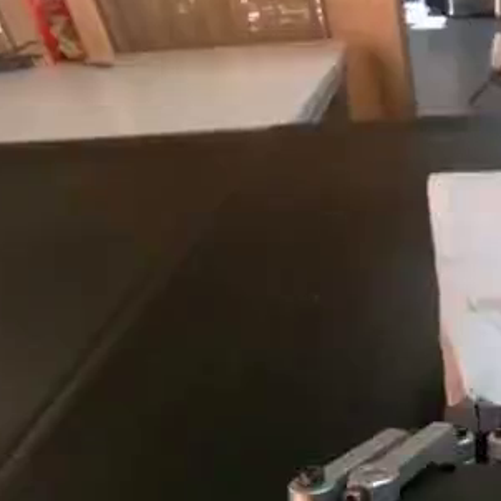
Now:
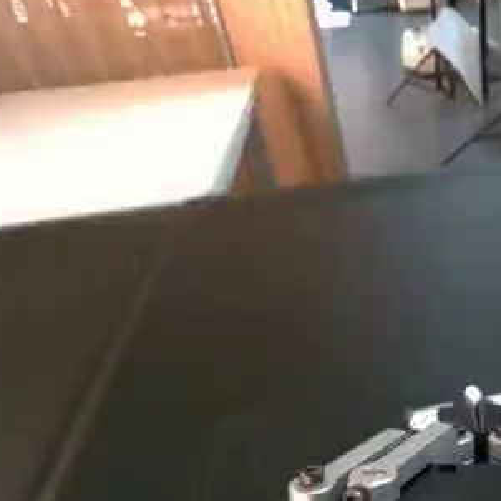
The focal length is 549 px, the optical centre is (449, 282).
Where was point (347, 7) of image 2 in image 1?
[444, 11]
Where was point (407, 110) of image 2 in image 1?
[489, 108]
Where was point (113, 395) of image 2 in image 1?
[199, 240]
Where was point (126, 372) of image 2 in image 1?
[210, 228]
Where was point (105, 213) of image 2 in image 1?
[207, 132]
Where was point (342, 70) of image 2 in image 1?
[431, 67]
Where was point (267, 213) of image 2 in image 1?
[336, 138]
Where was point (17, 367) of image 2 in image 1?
[132, 220]
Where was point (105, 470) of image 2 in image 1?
[187, 281]
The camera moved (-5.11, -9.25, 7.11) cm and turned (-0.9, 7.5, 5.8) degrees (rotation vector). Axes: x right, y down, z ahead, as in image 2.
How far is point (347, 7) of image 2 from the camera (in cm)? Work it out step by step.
Match in image 1: (444, 11)
Lens distortion: small
With the camera's turn undone = (444, 11) rotated by (0.9, -7.5, -5.8) degrees = (343, 2)
Parallax in y = 2 - 7 = -5 px, too small to triangulate
Depth by eye: about 613.0 cm
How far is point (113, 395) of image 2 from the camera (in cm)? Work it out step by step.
Match in image 1: (199, 240)
Lens distortion: small
With the camera's turn undone = (199, 240) rotated by (0.9, -7.5, -5.8) degrees = (102, 259)
Parallax in y = 259 - 395 = -136 px
Pixels from centre = 259 - 282 = -23 px
Depth = (focal length * move down - pixels from centre * move ahead) / parallax = (549 * (-9.25) - (-23) * 7.11) / (-136) = (-5078.25 - (-163.53)) / (-136) = -4914.72 / (-136) = 36.1 cm
